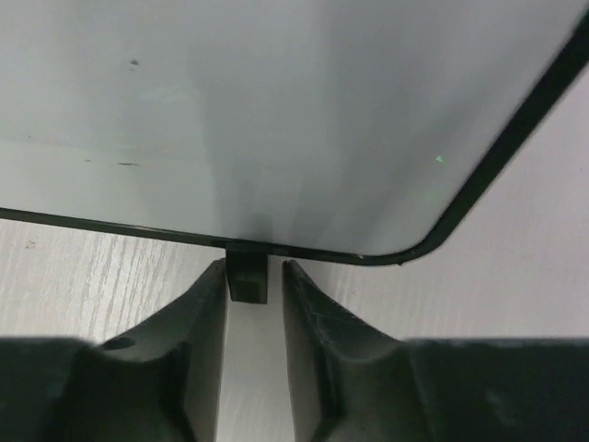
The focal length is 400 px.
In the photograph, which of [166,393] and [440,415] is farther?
[166,393]

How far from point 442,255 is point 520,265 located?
31 mm

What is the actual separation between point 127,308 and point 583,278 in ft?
0.586

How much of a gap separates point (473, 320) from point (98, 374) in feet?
0.498

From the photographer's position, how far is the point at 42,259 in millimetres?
151

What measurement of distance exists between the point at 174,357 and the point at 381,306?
4.22 inches

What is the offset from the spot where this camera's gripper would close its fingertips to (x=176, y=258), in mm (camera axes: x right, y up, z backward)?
(-32, 2, -5)

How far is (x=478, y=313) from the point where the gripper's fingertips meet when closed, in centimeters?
8.9

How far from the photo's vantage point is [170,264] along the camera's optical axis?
0.505ft

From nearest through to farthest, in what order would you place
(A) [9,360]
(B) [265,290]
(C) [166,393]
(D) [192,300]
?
(A) [9,360], (C) [166,393], (D) [192,300], (B) [265,290]

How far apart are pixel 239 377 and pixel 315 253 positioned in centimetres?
5.7

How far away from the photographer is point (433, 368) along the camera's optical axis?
41 mm

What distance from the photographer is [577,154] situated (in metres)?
0.164

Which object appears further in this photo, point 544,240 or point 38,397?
point 544,240

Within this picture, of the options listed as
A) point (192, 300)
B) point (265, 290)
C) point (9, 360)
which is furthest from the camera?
point (265, 290)

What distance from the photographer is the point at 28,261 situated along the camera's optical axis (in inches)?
5.93

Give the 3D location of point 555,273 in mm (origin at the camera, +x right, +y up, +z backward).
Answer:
(101, -20, -163)

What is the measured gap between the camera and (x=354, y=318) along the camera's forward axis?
9.5 centimetres

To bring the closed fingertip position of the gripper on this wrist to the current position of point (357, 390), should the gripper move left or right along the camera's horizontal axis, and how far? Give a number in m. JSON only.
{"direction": "right", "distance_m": 0.024}

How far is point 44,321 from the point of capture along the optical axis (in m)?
0.151

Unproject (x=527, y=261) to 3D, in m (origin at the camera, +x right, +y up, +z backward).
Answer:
(0.090, -0.016, -0.162)

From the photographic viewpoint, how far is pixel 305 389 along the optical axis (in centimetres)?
10.8

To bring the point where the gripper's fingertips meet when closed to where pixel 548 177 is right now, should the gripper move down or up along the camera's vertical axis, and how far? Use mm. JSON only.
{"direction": "up", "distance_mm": 34}

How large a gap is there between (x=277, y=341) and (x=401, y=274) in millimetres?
55

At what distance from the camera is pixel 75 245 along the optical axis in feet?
0.498

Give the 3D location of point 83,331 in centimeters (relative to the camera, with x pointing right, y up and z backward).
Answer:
(-8.5, -4.4, -15.1)

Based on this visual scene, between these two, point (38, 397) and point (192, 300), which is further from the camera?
point (192, 300)
